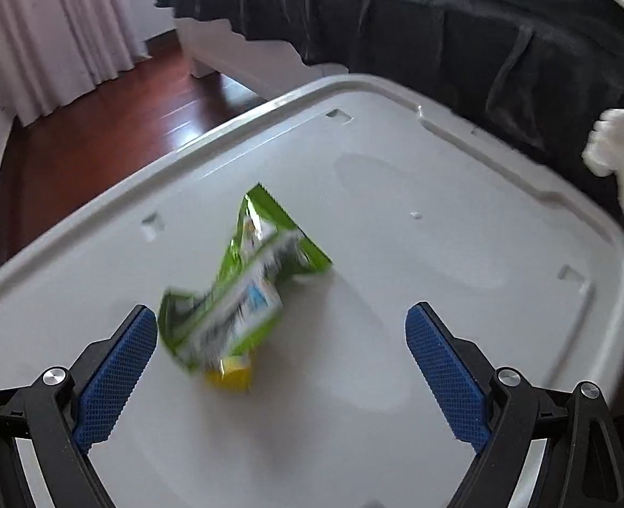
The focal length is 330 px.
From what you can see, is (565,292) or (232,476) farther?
(565,292)

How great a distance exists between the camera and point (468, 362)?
81 mm

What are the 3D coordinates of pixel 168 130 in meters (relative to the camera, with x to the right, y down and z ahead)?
(-0.503, -0.431, 1.036)

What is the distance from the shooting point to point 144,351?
0.311 feet

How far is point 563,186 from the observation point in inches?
10.18

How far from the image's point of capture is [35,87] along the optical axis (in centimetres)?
108.6

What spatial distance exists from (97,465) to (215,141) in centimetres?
31.9

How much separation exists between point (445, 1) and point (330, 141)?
227 mm

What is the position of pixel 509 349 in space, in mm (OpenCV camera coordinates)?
(135, 68, 191)

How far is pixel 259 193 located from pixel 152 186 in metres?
0.137

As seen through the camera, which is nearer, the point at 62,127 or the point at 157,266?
the point at 157,266

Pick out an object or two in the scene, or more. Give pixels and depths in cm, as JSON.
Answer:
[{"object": "green wrapper", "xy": [242, 301], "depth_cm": 18.6}, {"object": "white lid", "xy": [388, 436], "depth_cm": 17.2}]

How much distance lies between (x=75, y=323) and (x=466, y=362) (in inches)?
10.82

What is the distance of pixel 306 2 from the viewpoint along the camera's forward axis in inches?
16.51

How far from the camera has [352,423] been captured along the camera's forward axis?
178 mm

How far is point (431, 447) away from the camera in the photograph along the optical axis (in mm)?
164

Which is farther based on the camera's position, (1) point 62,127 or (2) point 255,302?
(1) point 62,127

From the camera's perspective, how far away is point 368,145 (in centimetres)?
31.5
